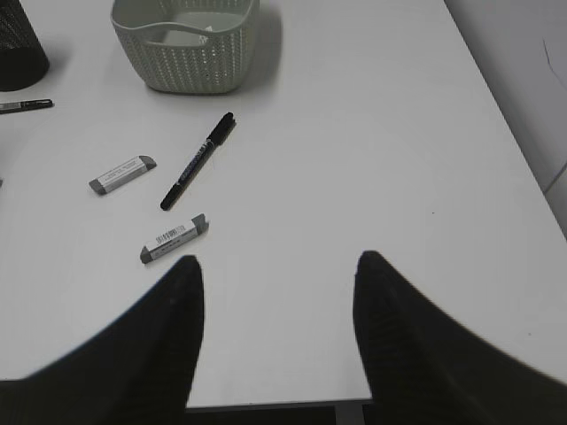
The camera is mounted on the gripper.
- From the camera's viewpoint, is the basket at (x=190, y=62) closer in than pixel (x=500, y=274)?
- no
- Tell me how far into the scene pixel (x=195, y=83) sits, measured from the camera. No need to be exact.
- 19 inches
- Determine the distance from pixel (x=500, y=274) to the basket at (x=190, y=62). No need to be exact.
- 14 inches
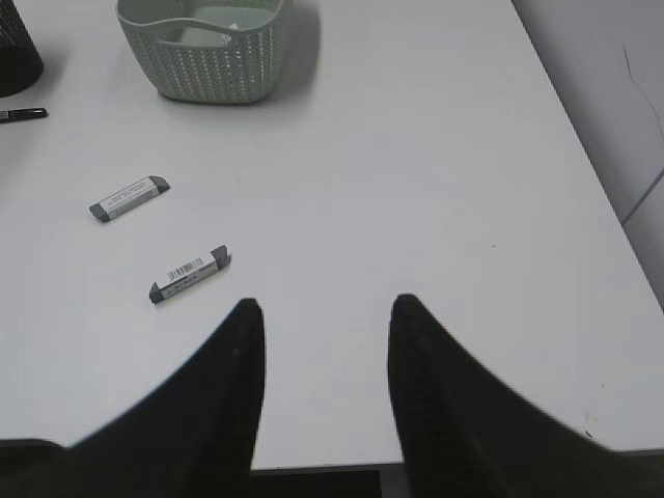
- From the camera's viewpoint, is the basket at (x=202, y=47) closer in than pixel (x=91, y=404)?
- no
- Tell me how far into the scene pixel (x=423, y=323) sits, measured from the camera. No need to be exact.
- 4 inches
- Determine the distance from pixel (x=423, y=323) to the basket at (x=202, y=47). No need to be exact.
- 16 inches
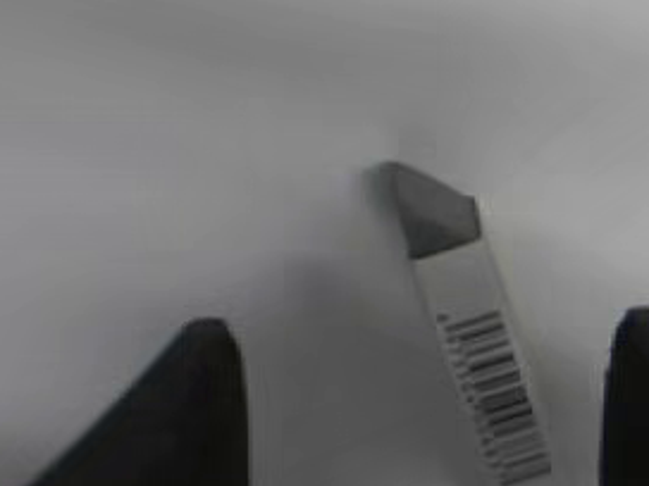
- From the camera's viewpoint, is pixel (x=175, y=425) closer in than pixel (x=521, y=275)?
- yes
- Tell me how far into the scene the small grey-white eraser at (x=480, y=370) sits, measured from the camera. No need to be exact.
- 6 inches
- Determine the distance from pixel (x=175, y=425) to pixel (x=375, y=472). No need to be exact.
- 3 inches
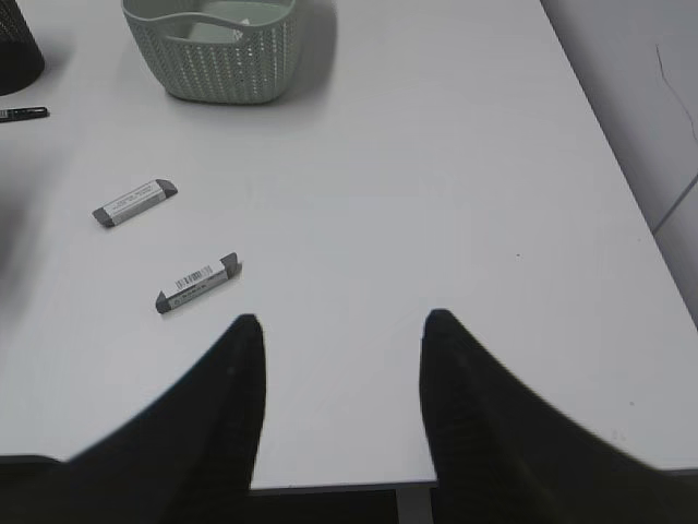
- From the camera's viewpoint, is pixel (x=231, y=238) closer in than pixel (x=121, y=134)?
- yes
- Tell me how far into the scene pixel (x=585, y=234) sits, measured from the camera. No need to be exact.
- 17 inches
- Determine the distance from pixel (x=130, y=169) to pixel (x=220, y=444). No need to be exact.
- 16 inches
